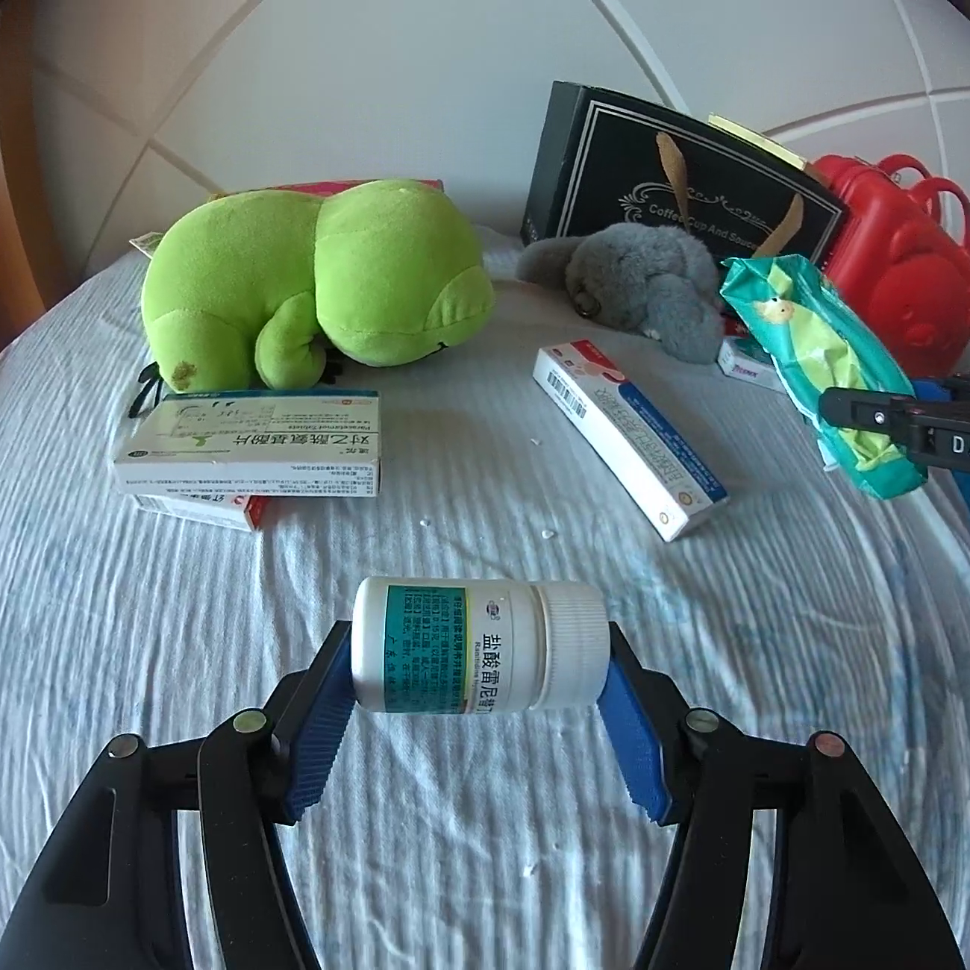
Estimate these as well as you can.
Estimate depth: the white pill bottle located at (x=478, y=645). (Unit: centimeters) Roughly 9.4 centimeters
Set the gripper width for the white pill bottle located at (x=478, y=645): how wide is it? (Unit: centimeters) Roughly 3.1 centimeters
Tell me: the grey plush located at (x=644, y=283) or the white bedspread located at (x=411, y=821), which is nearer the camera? The white bedspread
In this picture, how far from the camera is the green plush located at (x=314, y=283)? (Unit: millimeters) Roughly 202 millimeters
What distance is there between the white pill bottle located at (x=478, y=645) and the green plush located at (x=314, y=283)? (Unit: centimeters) Roughly 19.7 centimeters
